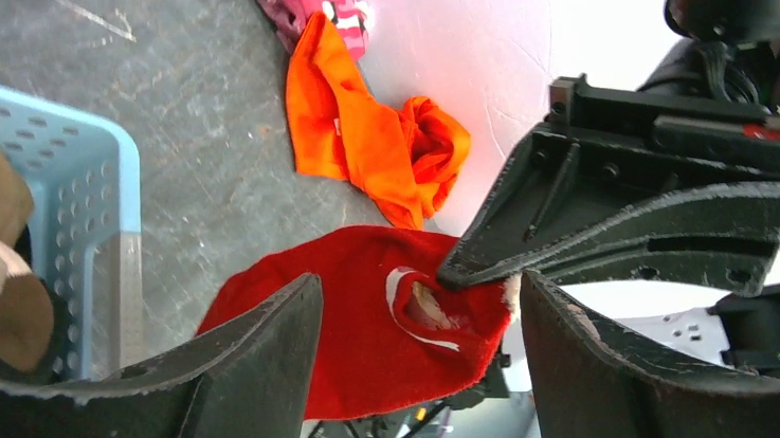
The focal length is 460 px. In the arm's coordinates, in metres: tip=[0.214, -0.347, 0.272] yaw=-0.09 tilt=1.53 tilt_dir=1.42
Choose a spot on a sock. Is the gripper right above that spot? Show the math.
Sock: pixel (349, 342)
Where the gripper would land: (68, 404)
Error right in the image ~ 0.021 m
Error up in the image ~ -0.001 m
Image right, in the arm's axes = (cos(yaw), sin(yaw)) = (cos(-0.09), sin(-0.09)) = (0.996, -0.090)
Image up, in the arm's axes = (-sin(yaw), cos(yaw)) = (0.090, 0.996)
Move = error right * image right + error up * image up = 0.021 * (0.996, -0.090) + (-0.001) * (0.090, 0.996) = (0.021, -0.003) m
Target = tip + move = (0.214, -0.347) + (0.021, -0.003) = (0.235, -0.350) m
Length of the move = sqrt(0.021**2 + (-0.003)**2) = 0.021 m
Lined up (within 0.02 m)? 0.021 >= 0.02, so no
